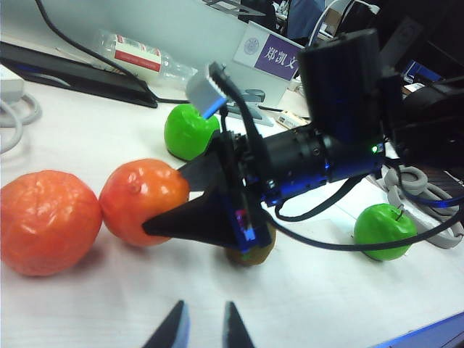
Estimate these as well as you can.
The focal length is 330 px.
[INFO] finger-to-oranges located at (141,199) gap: 17.8 centimetres
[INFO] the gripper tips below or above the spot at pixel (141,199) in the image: below
